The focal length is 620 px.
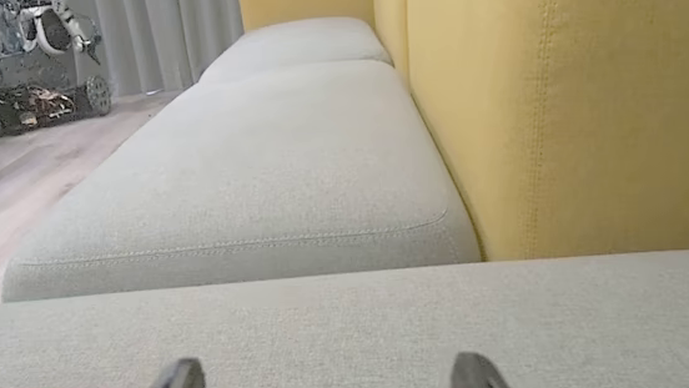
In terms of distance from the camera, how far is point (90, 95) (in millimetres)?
3397

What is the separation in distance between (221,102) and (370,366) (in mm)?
967

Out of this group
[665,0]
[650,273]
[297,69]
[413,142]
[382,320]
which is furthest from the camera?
[297,69]

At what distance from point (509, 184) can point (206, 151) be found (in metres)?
0.443

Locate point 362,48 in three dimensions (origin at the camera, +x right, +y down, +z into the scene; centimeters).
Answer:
(5.1, -42.2, 196.6)

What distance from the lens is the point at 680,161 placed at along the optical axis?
1.921 feet

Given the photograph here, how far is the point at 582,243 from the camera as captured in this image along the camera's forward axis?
620 mm

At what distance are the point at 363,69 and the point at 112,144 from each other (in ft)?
5.324

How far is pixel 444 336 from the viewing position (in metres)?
0.373

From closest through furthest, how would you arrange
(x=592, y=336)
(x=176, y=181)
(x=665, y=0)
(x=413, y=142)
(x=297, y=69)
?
(x=592, y=336) < (x=665, y=0) < (x=176, y=181) < (x=413, y=142) < (x=297, y=69)

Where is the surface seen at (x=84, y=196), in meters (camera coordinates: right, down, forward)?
(-0.343, 0.003, 0.812)

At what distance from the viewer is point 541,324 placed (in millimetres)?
379

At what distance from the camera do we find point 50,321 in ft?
1.501

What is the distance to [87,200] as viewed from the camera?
0.787 m

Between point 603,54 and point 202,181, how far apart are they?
0.466 metres

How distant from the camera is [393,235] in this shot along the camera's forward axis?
67.9 cm

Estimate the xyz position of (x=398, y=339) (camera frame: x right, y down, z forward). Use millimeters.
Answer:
(34, 90, 374)

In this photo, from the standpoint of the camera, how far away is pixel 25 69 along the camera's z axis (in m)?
3.316

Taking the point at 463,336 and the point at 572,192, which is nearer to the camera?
the point at 463,336

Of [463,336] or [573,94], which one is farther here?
[573,94]

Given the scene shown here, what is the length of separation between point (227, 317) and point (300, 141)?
504 millimetres

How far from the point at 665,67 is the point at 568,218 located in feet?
0.493

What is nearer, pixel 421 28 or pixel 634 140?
pixel 634 140
